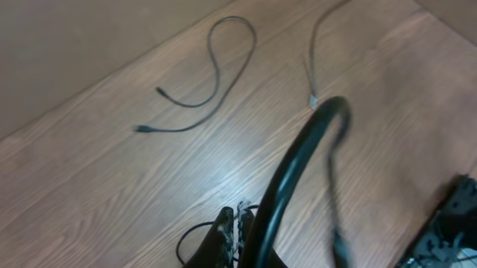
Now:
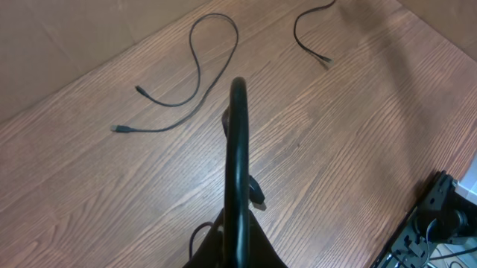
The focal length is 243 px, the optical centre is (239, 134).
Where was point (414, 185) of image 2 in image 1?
[436, 189]
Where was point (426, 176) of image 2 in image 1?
[449, 178]
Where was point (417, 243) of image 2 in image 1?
[440, 247]
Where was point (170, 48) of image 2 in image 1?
[189, 51]
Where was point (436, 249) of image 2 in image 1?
[461, 255]
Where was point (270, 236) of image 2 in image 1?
[288, 236]
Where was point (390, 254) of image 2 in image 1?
[412, 259]
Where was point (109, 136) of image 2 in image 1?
[131, 136]
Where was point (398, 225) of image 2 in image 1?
[419, 229]
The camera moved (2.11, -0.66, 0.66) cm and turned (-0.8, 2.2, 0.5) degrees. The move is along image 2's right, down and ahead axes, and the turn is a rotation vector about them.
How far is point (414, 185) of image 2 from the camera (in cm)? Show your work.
Same point in image 1: (436, 189)
Lens distortion: small
With the camera's turn undone = (436, 189) rotated by (0.8, -2.2, -0.5) degrees = (421, 182)
Shift in x = 421 - 414 = 7 px, too small to triangulate
Depth by eye ≈ 57.0 cm
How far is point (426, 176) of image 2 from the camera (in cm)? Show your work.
Same point in image 1: (449, 178)
Lens distortion: small
With the camera's turn undone = (449, 178) rotated by (0.8, -2.2, -0.5) degrees = (433, 171)
Shift in x = 433 - 426 = 7 px, too small to triangulate
Depth by eye ≈ 58.2 cm
